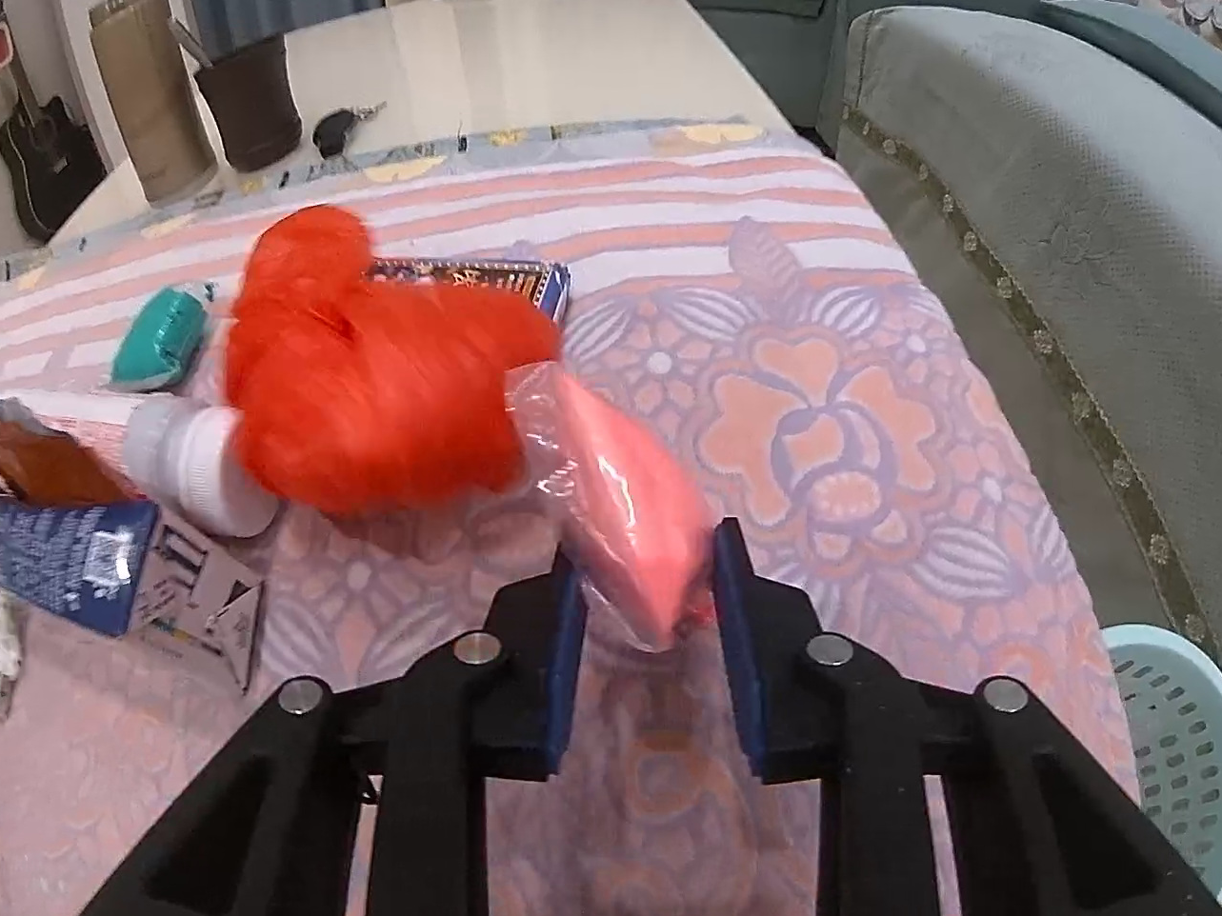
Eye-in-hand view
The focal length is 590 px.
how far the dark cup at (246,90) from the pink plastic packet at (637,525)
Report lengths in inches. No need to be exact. 17 in
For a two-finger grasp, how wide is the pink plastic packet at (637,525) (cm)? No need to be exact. 3 cm
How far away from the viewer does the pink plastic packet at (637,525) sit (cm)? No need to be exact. 11 cm
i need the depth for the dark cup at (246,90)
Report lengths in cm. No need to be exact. 30 cm
